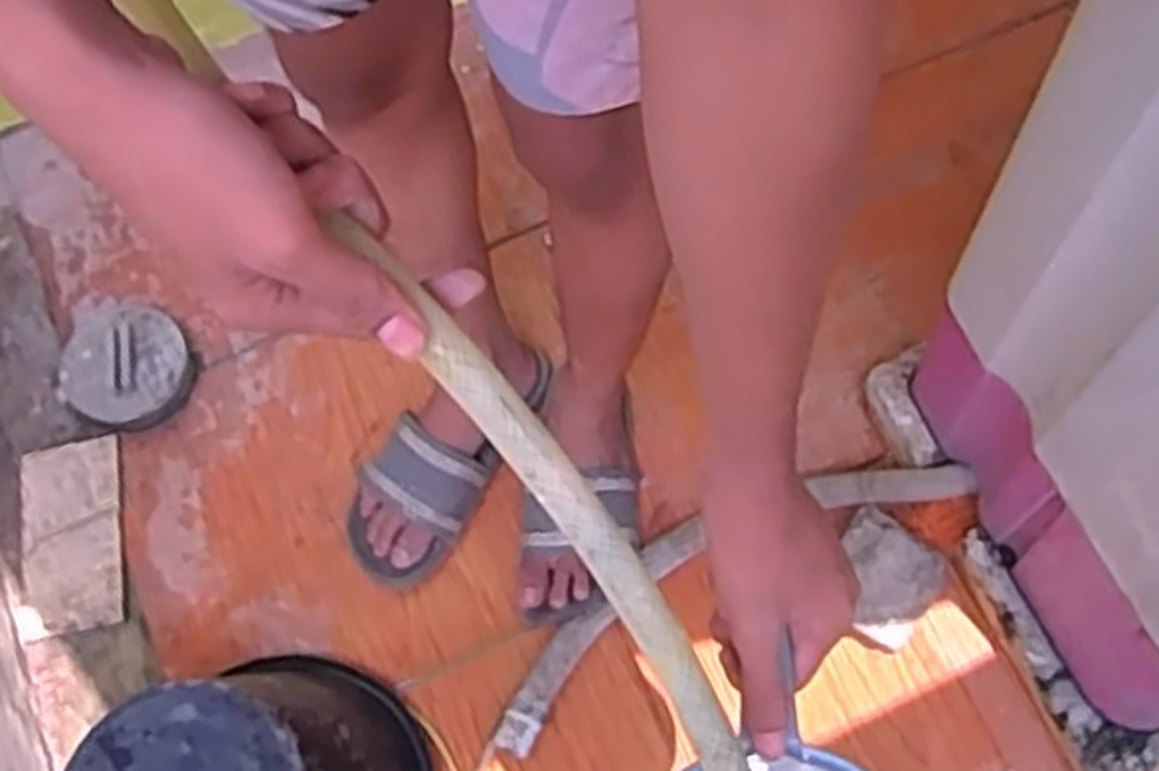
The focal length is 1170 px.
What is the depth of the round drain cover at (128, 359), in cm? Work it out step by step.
Endpoints: (58, 368), (198, 368)
Real span ≈ 14.1 cm
Apparent span = 198 − 58 = 140 px
Depth = focal length × real span ÷ apparent span = 1170 × 14.1 ÷ 140 = 117.8 cm
